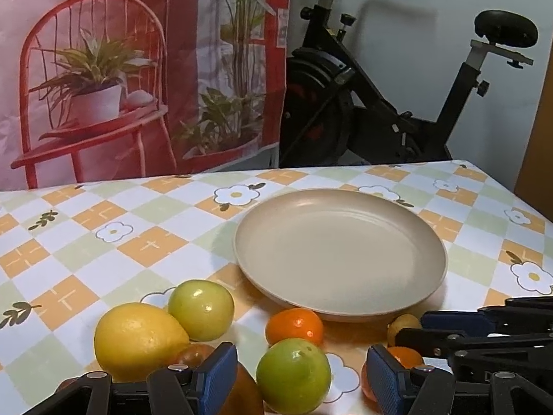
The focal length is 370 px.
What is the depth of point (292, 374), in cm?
20.0
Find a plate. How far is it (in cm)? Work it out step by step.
Pixel: (257, 245)
Opposite edges: (234, 242), (447, 268)
Size in the image = √((447 - 234)² + (268 - 242)²) = 215 px
True size ≈ 19.0 cm
Depth = focal length · true size / size in the image = 370 · 19.0 / 215 = 32.7 cm
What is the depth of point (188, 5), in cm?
79.2
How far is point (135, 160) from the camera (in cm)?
90.7
